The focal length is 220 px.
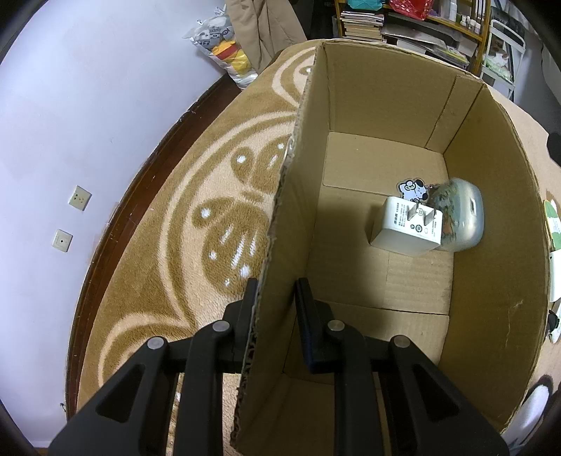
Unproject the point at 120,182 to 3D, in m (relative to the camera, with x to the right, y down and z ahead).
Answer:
(-0.706, -0.209, 0.766)

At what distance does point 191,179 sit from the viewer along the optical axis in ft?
0.841

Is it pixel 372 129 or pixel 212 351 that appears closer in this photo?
pixel 212 351

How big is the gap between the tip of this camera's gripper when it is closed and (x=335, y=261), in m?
0.059

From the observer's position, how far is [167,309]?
20.2 centimetres

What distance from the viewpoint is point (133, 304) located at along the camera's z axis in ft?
0.700

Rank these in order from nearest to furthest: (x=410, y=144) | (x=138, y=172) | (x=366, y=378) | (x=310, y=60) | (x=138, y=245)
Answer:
(x=366, y=378)
(x=410, y=144)
(x=138, y=245)
(x=310, y=60)
(x=138, y=172)

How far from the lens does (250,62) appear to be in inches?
30.78

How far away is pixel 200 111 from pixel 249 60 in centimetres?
36.7

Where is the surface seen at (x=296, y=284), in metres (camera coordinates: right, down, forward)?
(0.010, 0.029, 0.110)

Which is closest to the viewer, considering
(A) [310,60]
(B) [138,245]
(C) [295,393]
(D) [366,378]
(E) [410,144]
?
(D) [366,378]

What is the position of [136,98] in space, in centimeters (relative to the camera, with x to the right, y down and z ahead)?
(-59.4, -55.1, 64.0)

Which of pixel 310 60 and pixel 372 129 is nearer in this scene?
pixel 372 129

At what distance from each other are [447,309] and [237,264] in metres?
0.195

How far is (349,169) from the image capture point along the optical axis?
0.189 meters

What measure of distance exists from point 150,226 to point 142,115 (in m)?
0.795

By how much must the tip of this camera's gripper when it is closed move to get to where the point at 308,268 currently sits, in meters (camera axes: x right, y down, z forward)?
(0.025, -0.003, 0.038)

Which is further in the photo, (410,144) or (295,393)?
(410,144)

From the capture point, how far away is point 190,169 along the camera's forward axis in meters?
0.265

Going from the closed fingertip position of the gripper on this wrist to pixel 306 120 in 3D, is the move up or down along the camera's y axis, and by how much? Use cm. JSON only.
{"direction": "up", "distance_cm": 8.6}

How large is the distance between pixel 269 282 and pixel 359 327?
112 millimetres

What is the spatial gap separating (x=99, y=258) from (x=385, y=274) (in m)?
1.125

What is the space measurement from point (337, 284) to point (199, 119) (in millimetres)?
1106

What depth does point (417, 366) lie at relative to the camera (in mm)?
50

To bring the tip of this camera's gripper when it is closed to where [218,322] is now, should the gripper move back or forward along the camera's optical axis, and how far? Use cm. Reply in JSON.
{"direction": "back", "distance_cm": 5.4}

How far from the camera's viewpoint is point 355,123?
18.4 centimetres

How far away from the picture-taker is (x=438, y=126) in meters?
0.144
